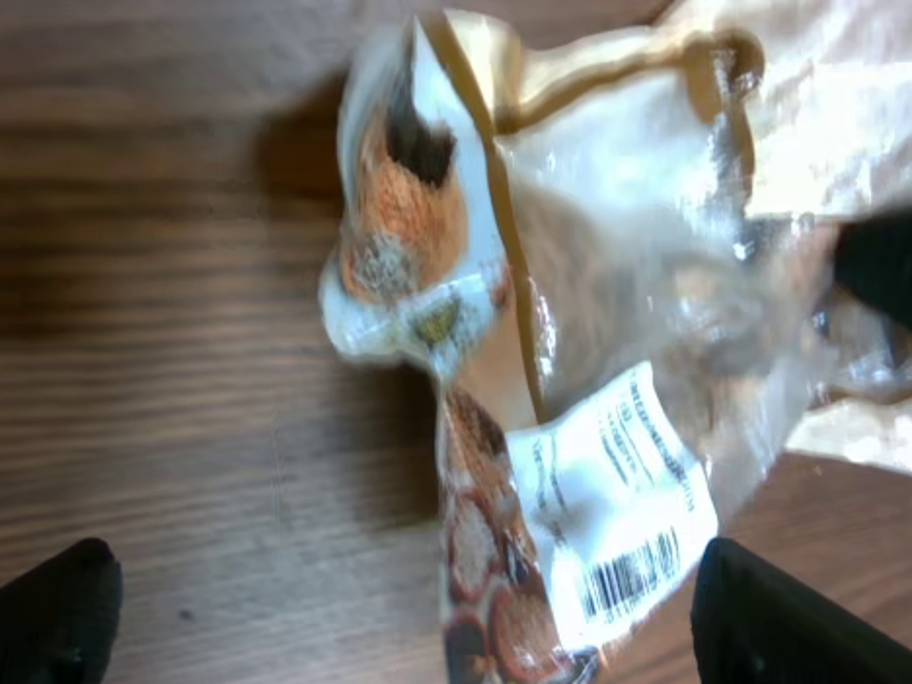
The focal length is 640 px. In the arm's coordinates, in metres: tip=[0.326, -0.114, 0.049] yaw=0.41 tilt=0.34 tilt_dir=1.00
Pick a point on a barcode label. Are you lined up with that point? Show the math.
Barcode label: pixel (622, 581)
Where the gripper would land: (324, 433)
Gap right in the picture: about 0.028 m
Gap up in the picture: about 0.005 m (as if seen from straight overhead; perspective puts the point's pixel below the landing spot)
Picture right, in the arm's axes = (cos(yaw), sin(yaw)) = (cos(0.41), sin(0.41)) = (0.917, 0.399)
Picture up, in the arm's axes = (-sin(yaw), cos(yaw)) = (-0.399, 0.917)
Move = gap right * picture right + gap up * picture up = 0.028 * (0.917, 0.399) + 0.005 * (-0.399, 0.917) = (0.024, 0.016) m
Goal = tip + move = (0.326, -0.114) + (0.024, 0.016) = (0.350, -0.098) m
Distance to move = sqrt(0.024^2 + 0.016^2) = 0.029 m
Lined up (within 0.02 m)? 0.029 >= 0.02, so no
